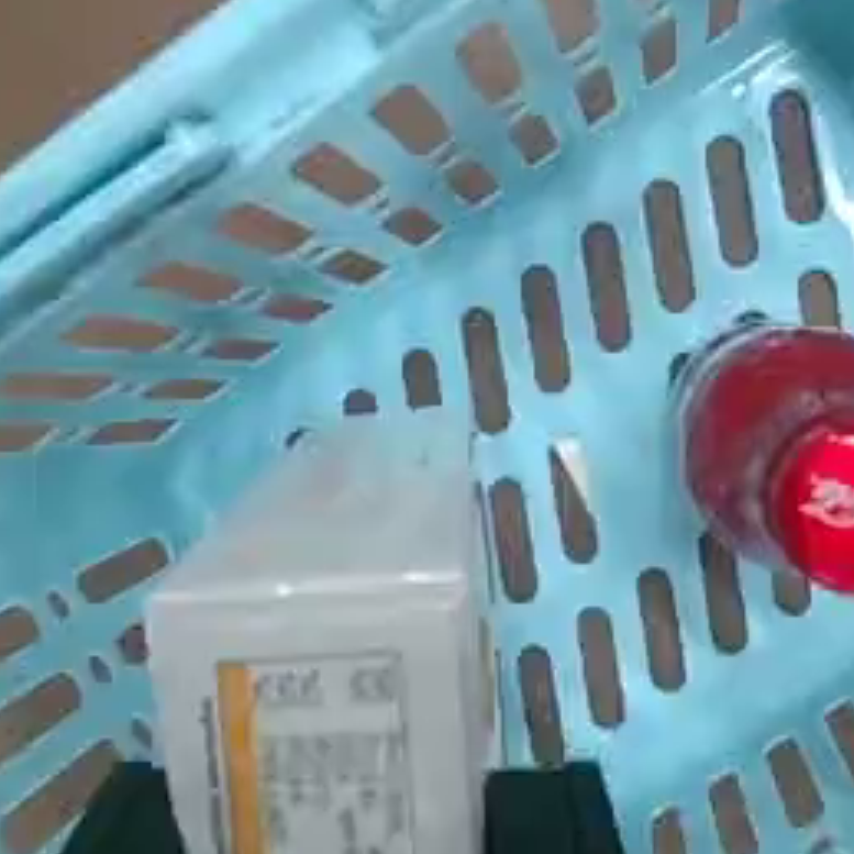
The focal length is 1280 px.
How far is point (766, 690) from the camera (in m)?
0.380
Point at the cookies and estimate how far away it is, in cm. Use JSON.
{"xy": [324, 736], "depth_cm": 12.4}
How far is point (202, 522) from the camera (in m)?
0.400
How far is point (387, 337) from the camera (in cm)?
38.7
